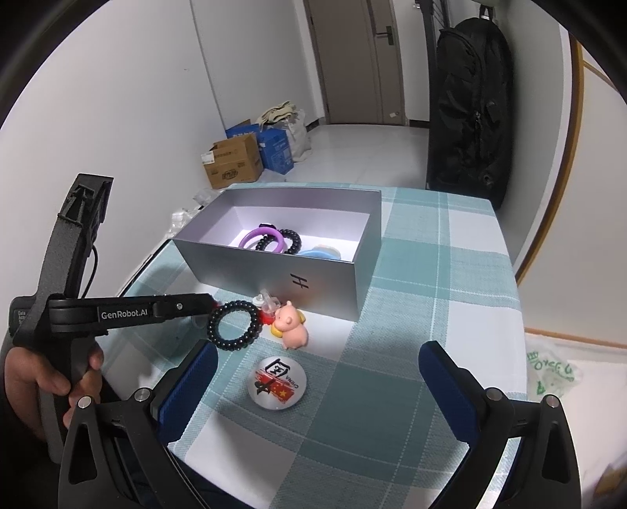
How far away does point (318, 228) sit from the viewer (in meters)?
0.256

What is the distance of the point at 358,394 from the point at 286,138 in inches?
58.91

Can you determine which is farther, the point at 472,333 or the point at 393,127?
the point at 393,127

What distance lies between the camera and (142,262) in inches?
35.71

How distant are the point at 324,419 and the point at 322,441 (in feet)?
0.051

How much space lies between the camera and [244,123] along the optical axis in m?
1.299

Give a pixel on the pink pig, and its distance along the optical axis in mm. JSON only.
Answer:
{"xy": [292, 326], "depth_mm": 172}

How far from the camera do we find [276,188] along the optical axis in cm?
23.6

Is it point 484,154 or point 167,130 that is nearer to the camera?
point 484,154

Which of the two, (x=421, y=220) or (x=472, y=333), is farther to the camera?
(x=421, y=220)

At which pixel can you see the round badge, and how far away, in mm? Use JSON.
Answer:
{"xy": [278, 383], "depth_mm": 151}

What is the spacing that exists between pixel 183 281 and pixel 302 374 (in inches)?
7.26

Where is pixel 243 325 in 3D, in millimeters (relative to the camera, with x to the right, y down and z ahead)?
(-65, 47, 198)

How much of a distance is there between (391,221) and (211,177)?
3.716 ft

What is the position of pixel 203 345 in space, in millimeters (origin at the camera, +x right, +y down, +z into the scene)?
(-50, 32, 92)

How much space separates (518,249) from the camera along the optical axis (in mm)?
299

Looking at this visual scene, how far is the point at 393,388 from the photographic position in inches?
5.60

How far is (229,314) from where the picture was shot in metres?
0.209

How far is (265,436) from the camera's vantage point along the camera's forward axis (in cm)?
13.0
